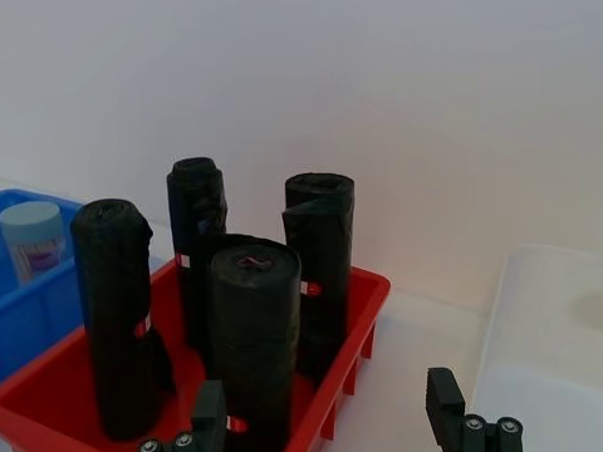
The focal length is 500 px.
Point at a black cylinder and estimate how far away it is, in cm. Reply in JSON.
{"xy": [111, 234], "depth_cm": 26.4}
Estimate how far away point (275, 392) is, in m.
0.260
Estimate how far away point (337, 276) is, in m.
0.350
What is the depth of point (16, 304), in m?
0.361
